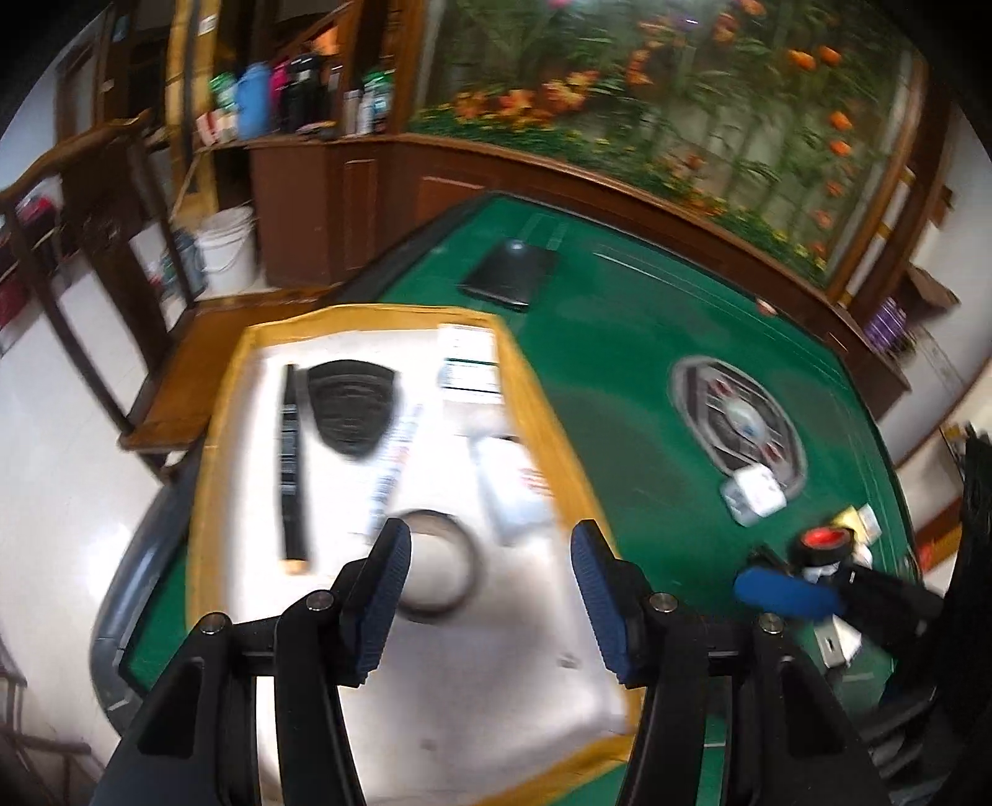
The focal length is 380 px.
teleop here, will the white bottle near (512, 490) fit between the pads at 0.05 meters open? Yes
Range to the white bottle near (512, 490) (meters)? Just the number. 0.20
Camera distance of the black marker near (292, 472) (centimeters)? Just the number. 19
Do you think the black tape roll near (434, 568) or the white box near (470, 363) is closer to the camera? black tape roll
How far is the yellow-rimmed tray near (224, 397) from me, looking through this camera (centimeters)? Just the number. 18
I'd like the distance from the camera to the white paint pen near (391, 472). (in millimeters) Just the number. 212
